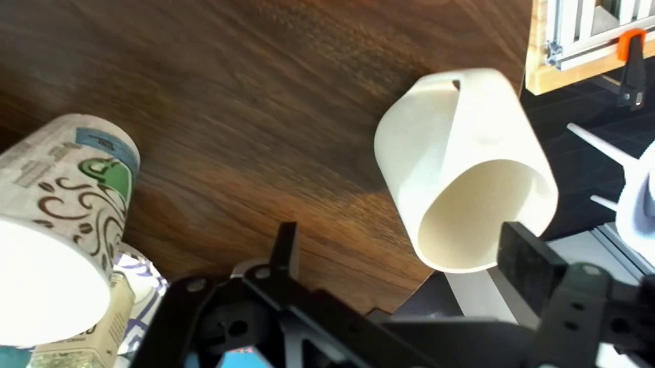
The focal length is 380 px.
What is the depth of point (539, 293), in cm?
13.1
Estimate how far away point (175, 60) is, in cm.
22.6
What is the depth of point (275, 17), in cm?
22.0
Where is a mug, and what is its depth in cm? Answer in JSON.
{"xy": [424, 137], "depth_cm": 20.5}
